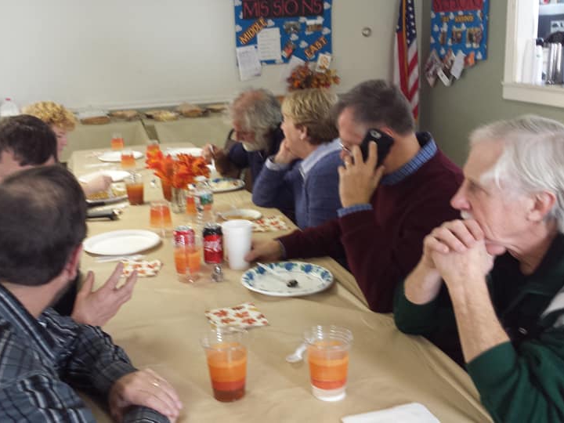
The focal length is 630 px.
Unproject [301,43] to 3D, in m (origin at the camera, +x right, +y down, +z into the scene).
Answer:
(0.17, -1.52, 5.69)

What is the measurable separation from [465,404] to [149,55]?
15.7 ft

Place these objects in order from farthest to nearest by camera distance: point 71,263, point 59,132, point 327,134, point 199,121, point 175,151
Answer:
1. point 199,121
2. point 175,151
3. point 59,132
4. point 327,134
5. point 71,263

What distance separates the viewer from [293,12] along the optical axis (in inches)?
219

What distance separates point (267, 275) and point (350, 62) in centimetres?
436

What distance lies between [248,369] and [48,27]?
460cm

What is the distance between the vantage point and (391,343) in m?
1.43

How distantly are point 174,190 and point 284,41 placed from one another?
11.0 feet

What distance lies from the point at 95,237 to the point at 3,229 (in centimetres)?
127

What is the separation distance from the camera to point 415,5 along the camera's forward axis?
5742 millimetres

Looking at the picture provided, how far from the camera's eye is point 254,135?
3.32 m

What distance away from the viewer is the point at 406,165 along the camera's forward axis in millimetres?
1908

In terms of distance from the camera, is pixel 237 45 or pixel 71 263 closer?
pixel 71 263

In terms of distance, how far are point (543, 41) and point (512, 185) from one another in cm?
362

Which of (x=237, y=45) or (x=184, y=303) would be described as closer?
(x=184, y=303)

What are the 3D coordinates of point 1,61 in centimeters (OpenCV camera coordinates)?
(-230, -123, 508)

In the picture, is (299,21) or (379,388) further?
(299,21)

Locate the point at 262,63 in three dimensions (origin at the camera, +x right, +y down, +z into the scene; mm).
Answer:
(-173, -1330, 5638)

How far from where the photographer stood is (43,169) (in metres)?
1.13

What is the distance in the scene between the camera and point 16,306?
40.3 inches

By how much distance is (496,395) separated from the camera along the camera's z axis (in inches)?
42.2

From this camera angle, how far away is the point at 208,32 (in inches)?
215

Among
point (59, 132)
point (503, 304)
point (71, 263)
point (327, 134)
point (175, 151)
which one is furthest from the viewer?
point (175, 151)
